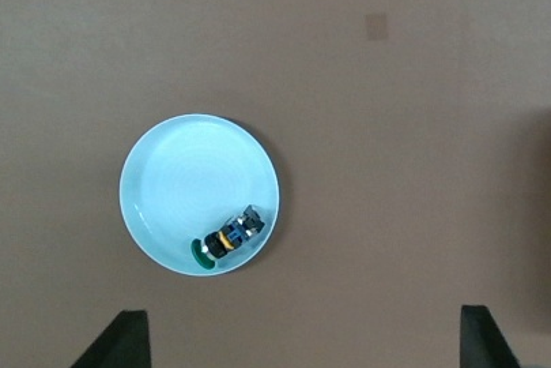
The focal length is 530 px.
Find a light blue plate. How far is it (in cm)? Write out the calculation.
Pixel: (196, 168)
Edges: (199, 115), (199, 276)
Size in the image = 276 − 115 = 161 px
Physical size ≈ 18.3 cm
Depth = focal length × physical size ÷ size in the image = 530 × 18.3 ÷ 161 = 60.2 cm
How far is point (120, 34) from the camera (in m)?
0.610
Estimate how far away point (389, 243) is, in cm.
60.1
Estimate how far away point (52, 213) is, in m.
0.628
